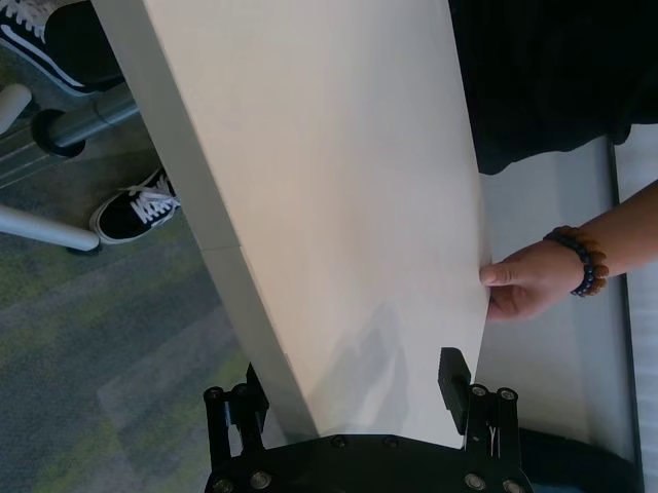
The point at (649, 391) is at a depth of 122.5 cm.
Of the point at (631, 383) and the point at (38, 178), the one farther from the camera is the point at (631, 383).
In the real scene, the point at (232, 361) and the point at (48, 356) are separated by 50.0 cm, point to point.
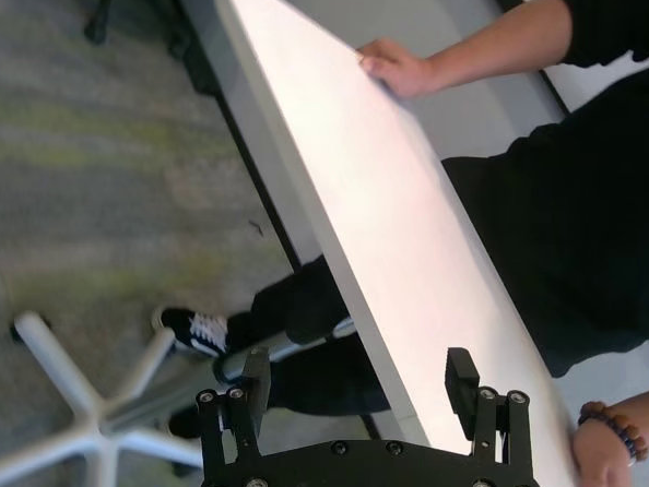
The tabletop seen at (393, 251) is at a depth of 35.4 cm.
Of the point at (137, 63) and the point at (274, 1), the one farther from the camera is the point at (137, 63).
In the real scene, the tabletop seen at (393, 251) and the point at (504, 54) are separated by 37.4 cm, point to point.
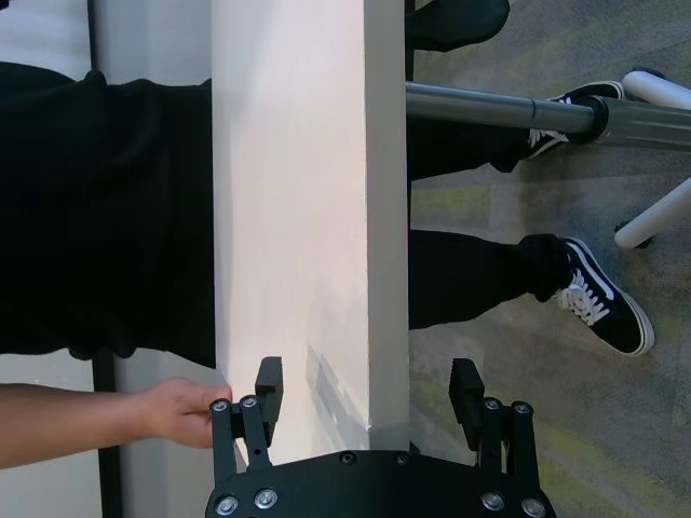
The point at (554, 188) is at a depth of 99.6 cm.
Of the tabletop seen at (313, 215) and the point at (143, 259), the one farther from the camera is the point at (143, 259).
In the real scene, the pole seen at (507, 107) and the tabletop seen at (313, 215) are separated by 27.3 cm, point to point.
